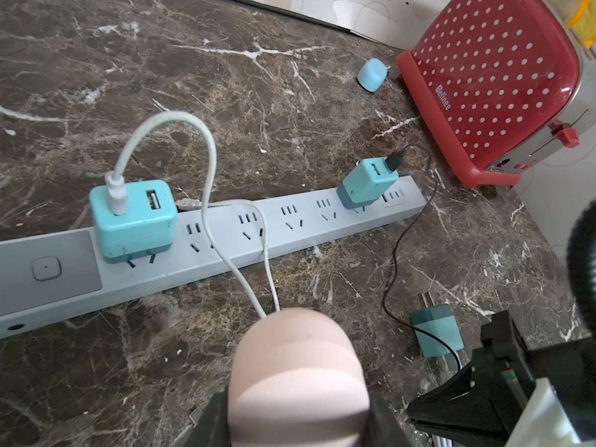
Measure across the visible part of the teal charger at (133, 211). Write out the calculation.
Actual size ~ 4.2 cm
Opposite edges: (129, 183), (141, 255)
Size in the image = sqrt((141 - 129)**2 + (255 - 183)**2) = 73 px
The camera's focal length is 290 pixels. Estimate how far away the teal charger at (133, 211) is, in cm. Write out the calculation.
Depth = focal length * actual size / size in the image = 290 * 4.2 / 73 = 16.7 cm
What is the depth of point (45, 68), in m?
0.25
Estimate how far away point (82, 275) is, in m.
0.17
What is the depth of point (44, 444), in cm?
16.0
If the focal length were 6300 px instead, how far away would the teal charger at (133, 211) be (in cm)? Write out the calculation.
Depth = focal length * actual size / size in the image = 6300 * 4.2 / 73 = 362.5 cm
